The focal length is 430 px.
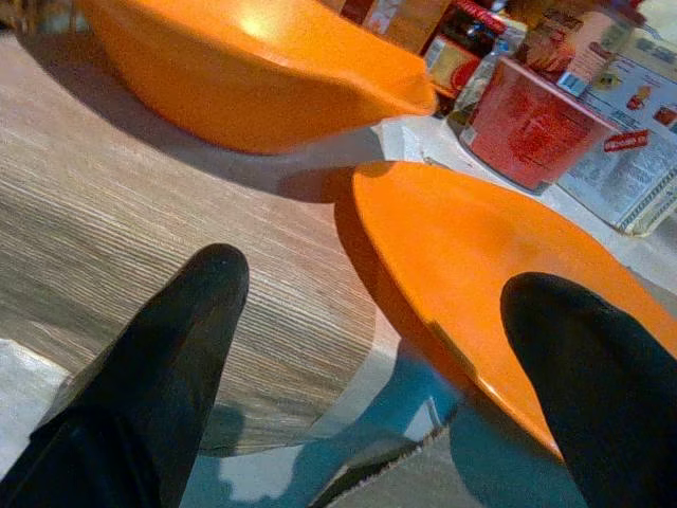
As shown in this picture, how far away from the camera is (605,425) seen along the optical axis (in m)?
0.070

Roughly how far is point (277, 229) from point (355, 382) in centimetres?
6.5

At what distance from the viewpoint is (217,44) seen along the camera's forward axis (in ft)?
0.363

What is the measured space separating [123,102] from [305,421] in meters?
0.147

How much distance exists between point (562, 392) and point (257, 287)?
0.305ft

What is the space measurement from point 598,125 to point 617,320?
355 millimetres

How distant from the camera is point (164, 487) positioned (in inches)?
2.46

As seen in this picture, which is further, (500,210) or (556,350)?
(500,210)

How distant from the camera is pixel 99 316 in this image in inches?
5.42

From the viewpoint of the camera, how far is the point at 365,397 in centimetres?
14.7

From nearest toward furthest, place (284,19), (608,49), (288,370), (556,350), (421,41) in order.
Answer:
1. (556,350)
2. (288,370)
3. (284,19)
4. (608,49)
5. (421,41)

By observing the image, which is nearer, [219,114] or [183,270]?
[183,270]

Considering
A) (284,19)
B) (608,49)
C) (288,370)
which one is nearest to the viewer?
(288,370)

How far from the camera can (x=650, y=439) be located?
0.200ft

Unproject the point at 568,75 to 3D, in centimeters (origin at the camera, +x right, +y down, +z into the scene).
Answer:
(20.8, -16.5, 39.4)

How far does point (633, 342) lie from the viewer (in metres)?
0.069

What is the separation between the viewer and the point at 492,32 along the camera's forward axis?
42.4 cm

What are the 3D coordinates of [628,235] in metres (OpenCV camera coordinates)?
(0.318, -0.019, 0.474)

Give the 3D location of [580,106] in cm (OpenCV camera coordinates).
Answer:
(19.4, -12.1, 35.0)

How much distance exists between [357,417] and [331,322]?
0.127ft

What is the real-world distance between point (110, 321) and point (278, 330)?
5.6cm

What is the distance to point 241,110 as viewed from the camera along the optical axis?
14.3 cm

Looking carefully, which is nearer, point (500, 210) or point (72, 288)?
point (72, 288)
